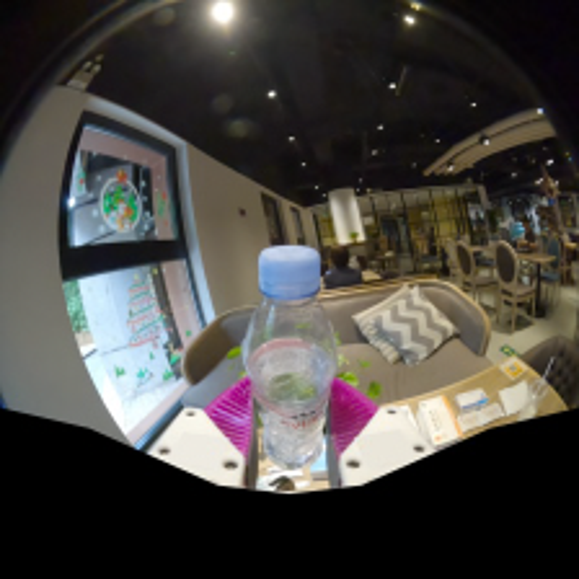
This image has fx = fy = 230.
Tell me which of the zigzag cushion at (404, 319) and point (376, 171) is more distant from the lens.
My answer is point (376, 171).
For point (399, 319) and point (239, 252), which is farther from the camera?
It would be point (239, 252).
What distance separates point (177, 215) from the camera?
I'd estimate 1.61 m.
How far off is point (399, 319) from the zigzag cushion at (404, 319)?
0.03 m
Which has the larger depth value, point (319, 133) or point (135, 352)?
Looks like point (319, 133).
Find the real distance, not the image one, between point (239, 252) and point (319, 133).
approx 2.20 m
Guess how far point (241, 171) is from the lens.
The camera is 2.82 m from point (241, 171).
